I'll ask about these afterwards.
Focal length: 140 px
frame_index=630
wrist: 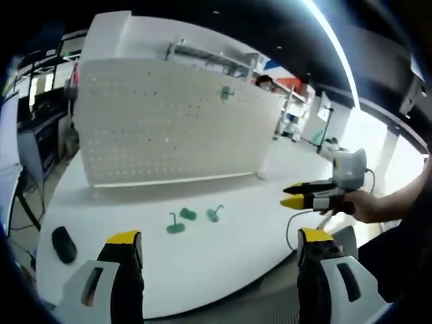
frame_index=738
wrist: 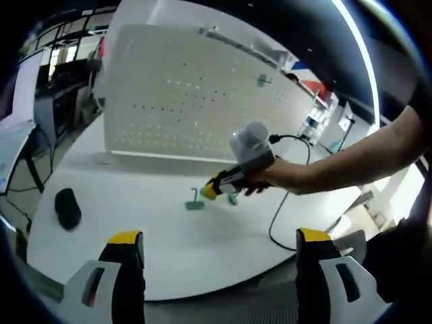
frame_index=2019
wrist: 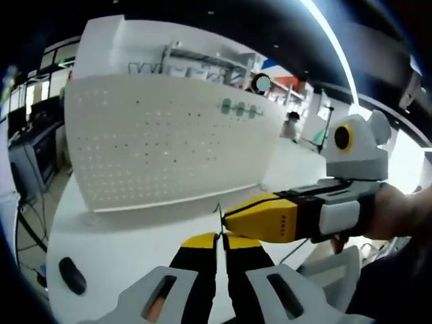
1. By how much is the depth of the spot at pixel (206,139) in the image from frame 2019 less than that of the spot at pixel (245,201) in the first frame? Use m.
0.081 m.
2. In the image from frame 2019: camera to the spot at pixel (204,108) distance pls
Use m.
0.345 m.
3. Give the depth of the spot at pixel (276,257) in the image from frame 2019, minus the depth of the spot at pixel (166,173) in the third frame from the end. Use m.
-0.131 m.
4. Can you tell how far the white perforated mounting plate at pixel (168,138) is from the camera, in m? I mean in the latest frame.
0.336 m.
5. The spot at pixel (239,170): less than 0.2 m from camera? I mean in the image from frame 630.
No.
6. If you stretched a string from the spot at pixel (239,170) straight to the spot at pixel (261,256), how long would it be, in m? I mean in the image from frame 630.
0.383 m.
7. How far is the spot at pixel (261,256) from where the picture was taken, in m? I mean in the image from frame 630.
0.289 m.
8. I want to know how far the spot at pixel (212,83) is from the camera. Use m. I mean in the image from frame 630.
0.365 m.
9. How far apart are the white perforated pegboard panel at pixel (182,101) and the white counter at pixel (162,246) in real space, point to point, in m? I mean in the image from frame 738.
0.339 m.
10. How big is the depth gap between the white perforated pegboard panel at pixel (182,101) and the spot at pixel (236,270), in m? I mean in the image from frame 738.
0.124 m.
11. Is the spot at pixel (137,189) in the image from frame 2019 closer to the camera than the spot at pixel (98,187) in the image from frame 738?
No.
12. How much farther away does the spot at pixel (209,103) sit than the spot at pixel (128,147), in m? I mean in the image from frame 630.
0.056 m.
